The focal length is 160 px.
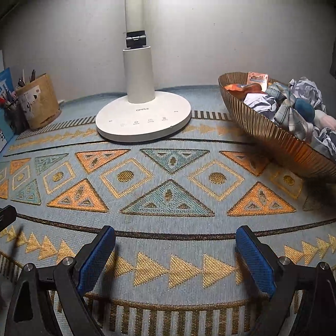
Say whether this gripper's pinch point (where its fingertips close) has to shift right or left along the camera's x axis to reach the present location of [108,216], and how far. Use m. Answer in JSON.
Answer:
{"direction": "left", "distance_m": 0.063}

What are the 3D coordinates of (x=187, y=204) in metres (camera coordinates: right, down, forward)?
(0.018, 0.034, 0.146)

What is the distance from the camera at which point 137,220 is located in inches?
5.35

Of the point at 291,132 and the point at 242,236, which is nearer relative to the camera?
the point at 242,236

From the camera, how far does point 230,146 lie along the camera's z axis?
20.2 cm

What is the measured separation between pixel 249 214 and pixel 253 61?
0.32m

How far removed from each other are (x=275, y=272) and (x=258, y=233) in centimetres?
7.5

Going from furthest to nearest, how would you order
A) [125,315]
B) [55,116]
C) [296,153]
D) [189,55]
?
[55,116], [189,55], [296,153], [125,315]

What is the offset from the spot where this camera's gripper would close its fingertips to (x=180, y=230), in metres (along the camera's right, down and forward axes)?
(0.005, 0.004, 0.004)

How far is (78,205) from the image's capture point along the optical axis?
0.15 m

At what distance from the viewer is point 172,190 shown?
0.16 m

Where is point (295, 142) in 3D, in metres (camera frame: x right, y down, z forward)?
(0.111, -0.025, 0.106)

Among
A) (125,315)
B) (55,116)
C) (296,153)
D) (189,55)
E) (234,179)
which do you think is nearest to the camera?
(125,315)

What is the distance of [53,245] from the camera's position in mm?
115

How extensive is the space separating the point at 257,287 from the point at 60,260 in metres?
0.18

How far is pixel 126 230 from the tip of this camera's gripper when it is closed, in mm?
43

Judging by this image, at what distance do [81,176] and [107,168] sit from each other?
35mm

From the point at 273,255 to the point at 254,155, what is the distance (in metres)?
0.15

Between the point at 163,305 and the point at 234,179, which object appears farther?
the point at 234,179

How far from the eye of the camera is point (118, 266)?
10.7cm

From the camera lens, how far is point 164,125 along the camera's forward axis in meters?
0.21

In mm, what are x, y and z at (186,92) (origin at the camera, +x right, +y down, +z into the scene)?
(38, -160, 313)

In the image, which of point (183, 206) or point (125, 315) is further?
point (183, 206)

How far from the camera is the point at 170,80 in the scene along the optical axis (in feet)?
1.00

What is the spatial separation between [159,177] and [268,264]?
0.13 meters

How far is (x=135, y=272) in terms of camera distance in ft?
0.34

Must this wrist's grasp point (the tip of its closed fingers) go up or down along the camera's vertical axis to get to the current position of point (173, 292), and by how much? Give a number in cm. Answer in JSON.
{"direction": "down", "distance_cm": 4.4}
